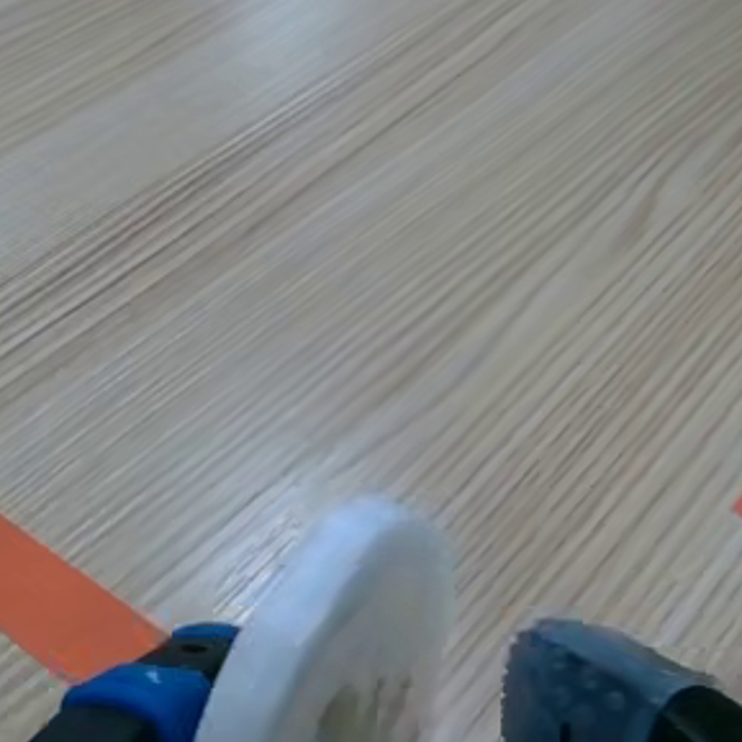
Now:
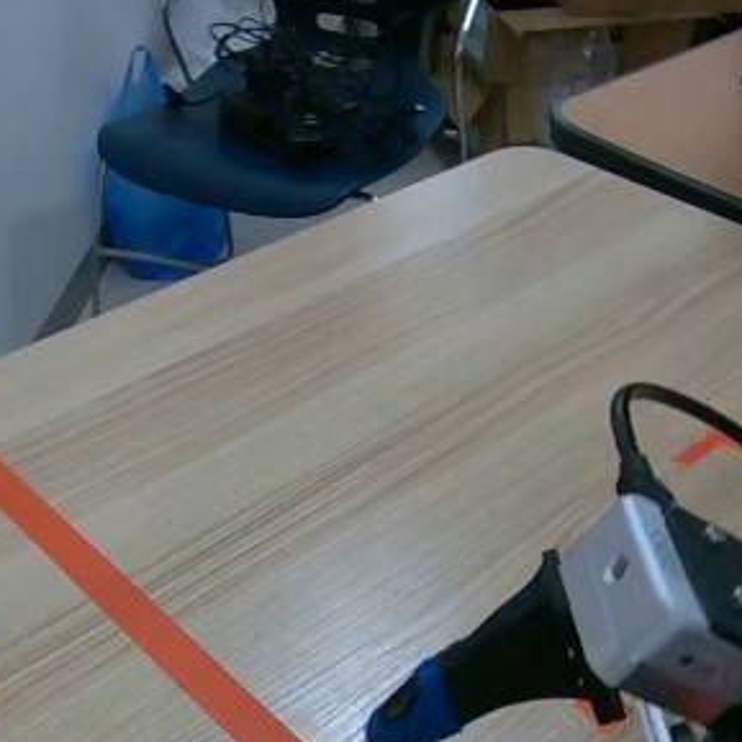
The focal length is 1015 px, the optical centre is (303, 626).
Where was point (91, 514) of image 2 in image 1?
out of view
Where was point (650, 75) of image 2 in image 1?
out of view
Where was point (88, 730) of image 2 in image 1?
out of view
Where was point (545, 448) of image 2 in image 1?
[563, 94]
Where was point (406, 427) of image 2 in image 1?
[323, 92]
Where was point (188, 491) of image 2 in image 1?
out of view
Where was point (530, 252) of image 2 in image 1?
out of view
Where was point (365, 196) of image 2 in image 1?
out of view
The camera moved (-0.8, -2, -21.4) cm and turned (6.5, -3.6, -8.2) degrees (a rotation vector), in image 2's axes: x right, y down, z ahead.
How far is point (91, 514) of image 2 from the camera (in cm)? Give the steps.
Match in image 1: out of view, so can't triangulate
Depth ≈ 49.1 cm
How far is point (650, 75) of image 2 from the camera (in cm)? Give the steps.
Match in image 1: out of view, so can't triangulate
Depth ≈ 87.6 cm
